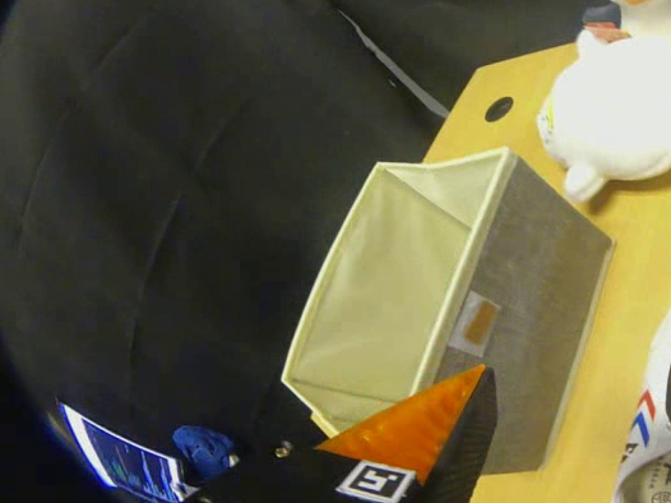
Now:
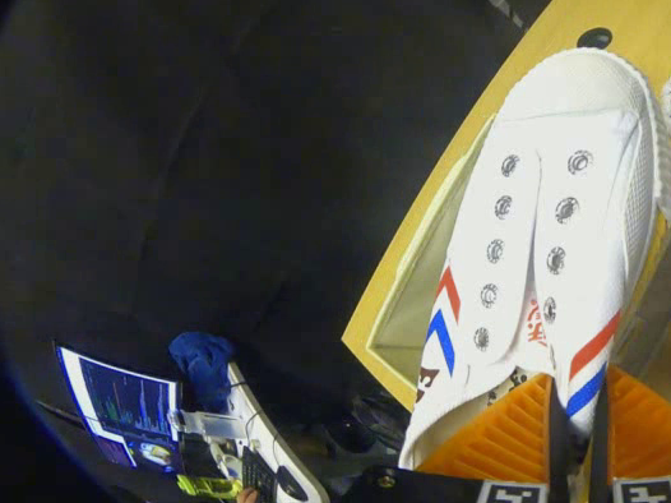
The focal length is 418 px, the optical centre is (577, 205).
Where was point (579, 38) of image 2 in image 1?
[487, 111]
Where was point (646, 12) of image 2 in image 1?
[539, 72]
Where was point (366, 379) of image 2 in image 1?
hidden
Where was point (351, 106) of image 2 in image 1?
[311, 213]
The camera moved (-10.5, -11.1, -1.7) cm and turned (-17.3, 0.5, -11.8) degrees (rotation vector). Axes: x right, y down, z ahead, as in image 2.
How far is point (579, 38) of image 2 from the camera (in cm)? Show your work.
In image 1: (487, 111)
Lens distortion: too large to triangulate
Estimated depth ~ 62.7 cm
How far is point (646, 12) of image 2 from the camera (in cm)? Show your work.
In image 1: (539, 72)
Lens distortion: too large to triangulate
Estimated depth ~ 60.0 cm
